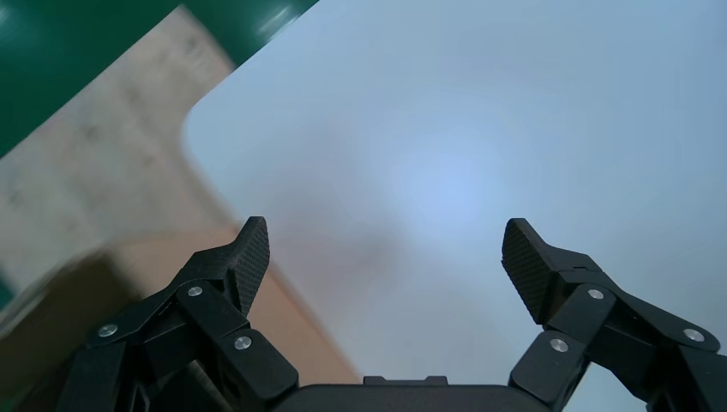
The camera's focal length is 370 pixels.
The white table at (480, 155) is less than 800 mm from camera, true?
yep
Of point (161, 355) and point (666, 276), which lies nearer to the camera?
point (161, 355)
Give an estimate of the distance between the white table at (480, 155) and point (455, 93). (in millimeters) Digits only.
62
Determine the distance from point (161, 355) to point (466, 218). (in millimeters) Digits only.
306
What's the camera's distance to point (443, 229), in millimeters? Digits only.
362
